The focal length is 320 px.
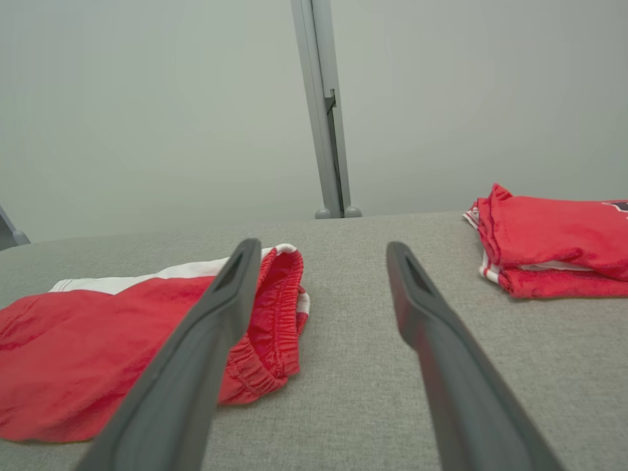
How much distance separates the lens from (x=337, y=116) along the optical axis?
65.7 centimetres

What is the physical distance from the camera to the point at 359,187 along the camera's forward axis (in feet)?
2.387

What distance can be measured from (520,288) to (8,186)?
1235 millimetres

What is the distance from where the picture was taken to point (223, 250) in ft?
1.356

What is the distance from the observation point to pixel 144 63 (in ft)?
2.190

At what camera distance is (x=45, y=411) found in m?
0.218

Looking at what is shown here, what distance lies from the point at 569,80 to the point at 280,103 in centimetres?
54.8

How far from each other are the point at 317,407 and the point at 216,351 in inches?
6.47

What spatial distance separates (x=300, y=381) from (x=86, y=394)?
5.77 inches

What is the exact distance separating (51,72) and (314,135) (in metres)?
0.609

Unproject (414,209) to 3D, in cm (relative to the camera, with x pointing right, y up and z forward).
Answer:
(23.1, 6.3, 72.9)

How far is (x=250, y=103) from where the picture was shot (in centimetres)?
67.3

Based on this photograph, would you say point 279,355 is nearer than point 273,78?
Yes

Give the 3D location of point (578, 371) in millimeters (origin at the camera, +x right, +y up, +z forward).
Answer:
(175, -91, 201)

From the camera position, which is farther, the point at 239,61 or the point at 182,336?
the point at 239,61

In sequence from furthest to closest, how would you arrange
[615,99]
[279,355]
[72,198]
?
[72,198] > [615,99] > [279,355]

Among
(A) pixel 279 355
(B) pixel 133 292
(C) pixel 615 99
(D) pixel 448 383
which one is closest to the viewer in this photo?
(D) pixel 448 383

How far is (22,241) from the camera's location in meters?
1.003

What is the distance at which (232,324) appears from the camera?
0.083 m

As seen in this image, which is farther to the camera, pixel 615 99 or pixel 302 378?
pixel 615 99

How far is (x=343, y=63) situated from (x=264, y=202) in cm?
35.3

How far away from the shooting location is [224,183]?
0.779 meters

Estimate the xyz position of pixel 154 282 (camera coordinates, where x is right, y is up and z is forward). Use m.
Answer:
(-0.152, -0.044, 0.313)
